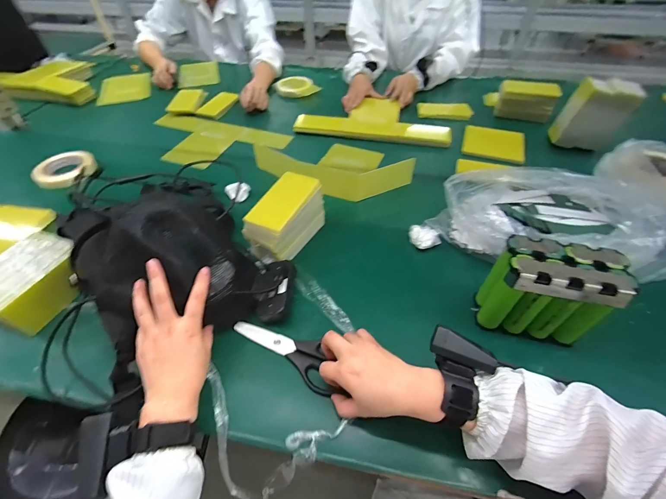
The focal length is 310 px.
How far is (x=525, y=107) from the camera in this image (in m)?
0.86

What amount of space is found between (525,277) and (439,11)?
1.04 m

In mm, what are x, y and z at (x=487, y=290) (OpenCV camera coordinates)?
(233, 62, 473)

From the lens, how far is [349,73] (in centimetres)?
100.2

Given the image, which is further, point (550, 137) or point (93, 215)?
point (550, 137)

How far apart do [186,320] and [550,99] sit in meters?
1.04

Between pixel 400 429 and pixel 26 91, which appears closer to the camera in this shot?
pixel 400 429

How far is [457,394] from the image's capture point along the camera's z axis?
32.4 cm

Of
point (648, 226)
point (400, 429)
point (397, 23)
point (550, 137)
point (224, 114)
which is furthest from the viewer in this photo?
point (397, 23)

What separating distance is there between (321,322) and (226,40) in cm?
129.9

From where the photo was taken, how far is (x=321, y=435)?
1.241 feet

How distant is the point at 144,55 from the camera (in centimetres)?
123.3

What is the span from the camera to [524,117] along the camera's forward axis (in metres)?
0.88

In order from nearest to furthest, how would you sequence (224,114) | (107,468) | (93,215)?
1. (107,468)
2. (93,215)
3. (224,114)

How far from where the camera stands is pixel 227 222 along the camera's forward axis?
606 millimetres

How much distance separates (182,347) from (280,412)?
0.556 feet

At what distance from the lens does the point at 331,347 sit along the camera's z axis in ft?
1.32

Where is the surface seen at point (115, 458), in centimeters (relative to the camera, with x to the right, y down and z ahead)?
(-20.5, 19.7, 29.6)

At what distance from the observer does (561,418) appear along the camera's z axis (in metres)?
0.30

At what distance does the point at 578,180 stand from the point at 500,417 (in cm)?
52.2

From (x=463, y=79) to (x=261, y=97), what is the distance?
0.64 m

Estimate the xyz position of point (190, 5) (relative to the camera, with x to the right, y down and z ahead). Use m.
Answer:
(-0.541, -0.928, 1.194)
